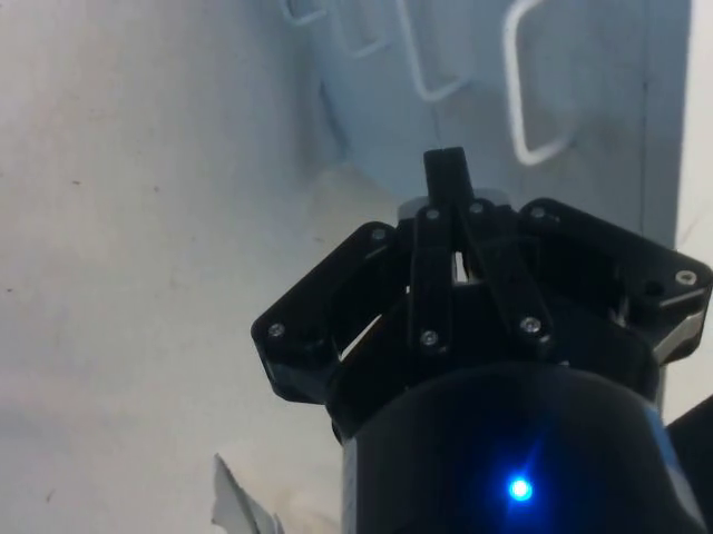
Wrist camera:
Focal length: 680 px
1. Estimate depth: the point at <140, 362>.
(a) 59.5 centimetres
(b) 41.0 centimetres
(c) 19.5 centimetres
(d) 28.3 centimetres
a
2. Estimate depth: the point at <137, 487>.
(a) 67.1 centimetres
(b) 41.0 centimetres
a
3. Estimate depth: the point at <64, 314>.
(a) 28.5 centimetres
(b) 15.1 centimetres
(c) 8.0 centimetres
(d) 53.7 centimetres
d
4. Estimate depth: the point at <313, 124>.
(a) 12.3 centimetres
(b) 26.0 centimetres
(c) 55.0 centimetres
c
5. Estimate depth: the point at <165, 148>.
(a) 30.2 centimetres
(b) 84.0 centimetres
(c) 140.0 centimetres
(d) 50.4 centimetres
d
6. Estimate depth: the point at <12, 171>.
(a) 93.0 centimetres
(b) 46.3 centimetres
b
